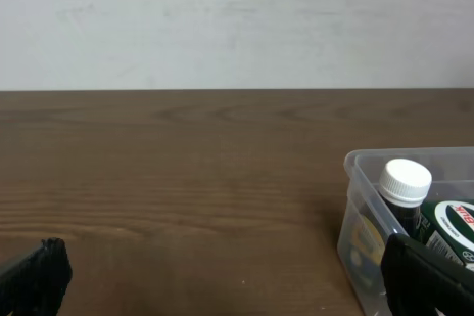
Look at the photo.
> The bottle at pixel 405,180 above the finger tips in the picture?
yes
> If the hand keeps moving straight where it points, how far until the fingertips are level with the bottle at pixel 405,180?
11.6 cm
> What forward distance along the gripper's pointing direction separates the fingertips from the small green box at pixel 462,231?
11.8 cm
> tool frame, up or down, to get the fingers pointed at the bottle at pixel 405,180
down
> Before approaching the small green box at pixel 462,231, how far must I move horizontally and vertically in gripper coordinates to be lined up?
18.3 cm to the right / 9.9 cm down
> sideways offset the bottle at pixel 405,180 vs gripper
12.6 cm to the right
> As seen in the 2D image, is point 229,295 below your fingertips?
yes
